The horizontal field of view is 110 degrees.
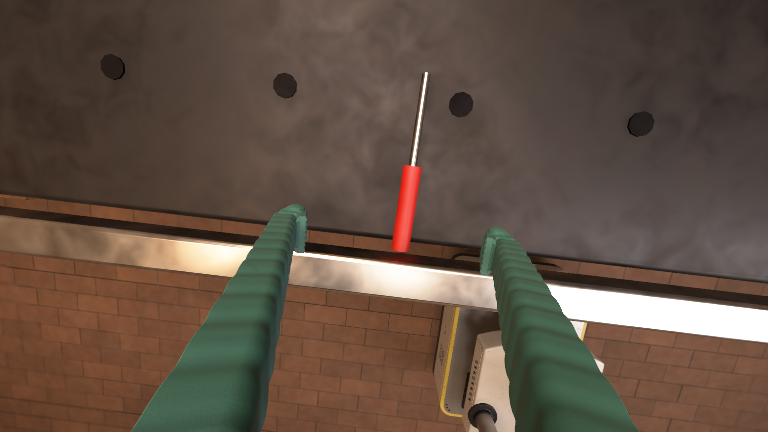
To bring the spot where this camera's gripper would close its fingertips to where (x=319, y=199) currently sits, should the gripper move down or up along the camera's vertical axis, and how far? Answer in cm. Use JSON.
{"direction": "up", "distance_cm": 4.9}

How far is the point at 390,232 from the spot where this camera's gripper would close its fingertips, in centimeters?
13.3

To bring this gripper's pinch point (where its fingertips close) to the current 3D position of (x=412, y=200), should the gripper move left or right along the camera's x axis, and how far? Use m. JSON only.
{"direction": "right", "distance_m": 0.031}

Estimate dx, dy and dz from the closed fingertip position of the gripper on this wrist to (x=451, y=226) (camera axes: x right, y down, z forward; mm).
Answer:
(97, -5, 128)

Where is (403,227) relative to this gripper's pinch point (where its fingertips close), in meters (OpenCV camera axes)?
(0.018, -0.005, 0.103)

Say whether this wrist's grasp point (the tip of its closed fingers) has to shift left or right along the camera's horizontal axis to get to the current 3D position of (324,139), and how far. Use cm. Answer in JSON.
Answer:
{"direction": "left", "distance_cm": 10.3}

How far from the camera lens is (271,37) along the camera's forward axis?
394mm

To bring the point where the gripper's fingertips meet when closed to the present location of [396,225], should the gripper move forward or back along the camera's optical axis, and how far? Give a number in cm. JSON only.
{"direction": "forward", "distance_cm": 10.9}

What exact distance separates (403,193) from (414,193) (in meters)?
0.02

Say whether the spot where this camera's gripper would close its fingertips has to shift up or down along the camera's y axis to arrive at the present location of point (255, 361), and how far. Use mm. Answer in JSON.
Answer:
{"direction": "down", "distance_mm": 18}

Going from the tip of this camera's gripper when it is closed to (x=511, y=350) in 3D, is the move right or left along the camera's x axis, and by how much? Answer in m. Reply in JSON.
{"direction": "right", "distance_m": 0.045}

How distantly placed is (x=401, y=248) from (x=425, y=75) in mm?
251

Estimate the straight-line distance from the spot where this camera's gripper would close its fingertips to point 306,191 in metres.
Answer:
0.20

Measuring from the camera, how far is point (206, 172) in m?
0.43

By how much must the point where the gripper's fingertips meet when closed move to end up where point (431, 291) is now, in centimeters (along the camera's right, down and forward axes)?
(5.8, 8.8, 8.9)

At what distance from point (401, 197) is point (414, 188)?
0.077 ft

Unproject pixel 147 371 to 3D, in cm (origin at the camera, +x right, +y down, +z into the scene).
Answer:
(-130.2, 85.6, 148.0)

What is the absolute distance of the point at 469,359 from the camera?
1.09 m

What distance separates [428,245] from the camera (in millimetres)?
1309

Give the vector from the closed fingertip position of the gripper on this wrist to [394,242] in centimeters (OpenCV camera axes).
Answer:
(0.5, 1.9, 11.2)
